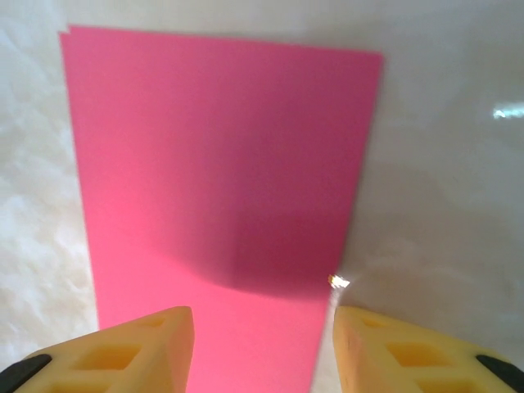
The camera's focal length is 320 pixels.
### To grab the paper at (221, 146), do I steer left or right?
left

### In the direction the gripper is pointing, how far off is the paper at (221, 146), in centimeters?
1.9 cm

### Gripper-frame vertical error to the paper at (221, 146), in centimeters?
4.6 cm up

